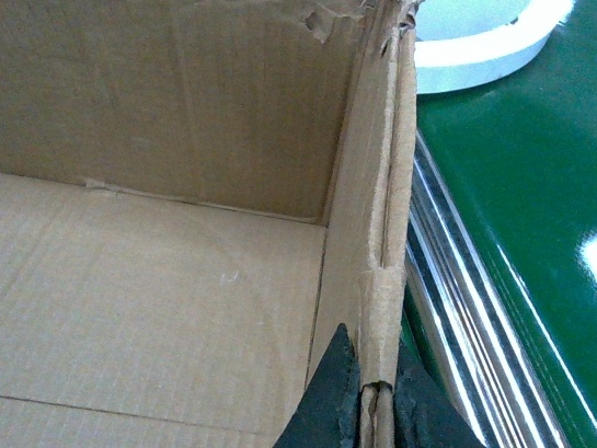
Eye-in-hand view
Input: From the camera's point of view, which is nearer: point 299,163 or point 100,220?
Output: Point 299,163.
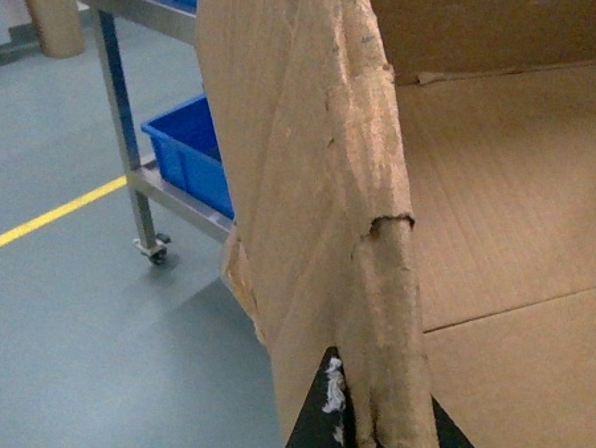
Input: From the camera's point of view, which is nearer: point 299,267 or point 326,382?
Output: Point 326,382.
